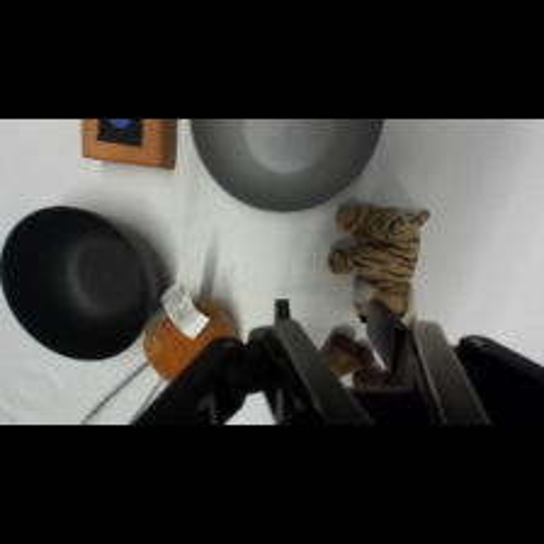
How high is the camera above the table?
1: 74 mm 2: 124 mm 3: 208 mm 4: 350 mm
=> 4: 350 mm
